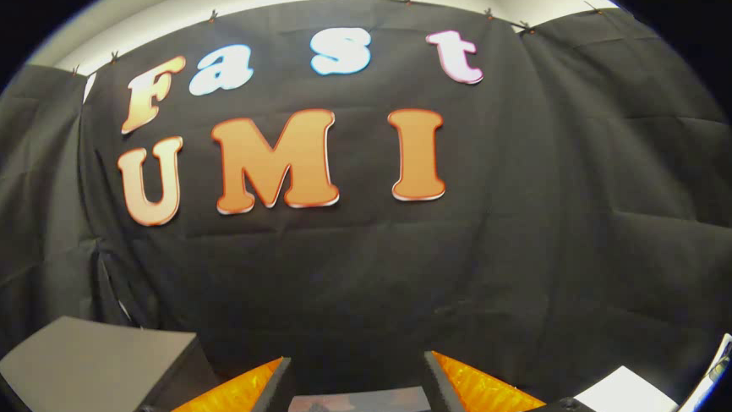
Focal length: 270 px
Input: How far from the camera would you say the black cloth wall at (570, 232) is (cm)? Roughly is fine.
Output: Roughly 83 cm from the viewpoint.
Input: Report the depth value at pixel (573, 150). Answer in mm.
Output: 817 mm.
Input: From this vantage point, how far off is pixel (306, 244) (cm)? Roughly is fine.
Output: The depth is 82 cm.
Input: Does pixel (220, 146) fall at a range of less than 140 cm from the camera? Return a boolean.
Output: true
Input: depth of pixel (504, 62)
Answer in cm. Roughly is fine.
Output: It's about 85 cm away.
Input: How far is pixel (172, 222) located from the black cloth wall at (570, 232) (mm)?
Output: Roughly 1457 mm in a straight line.
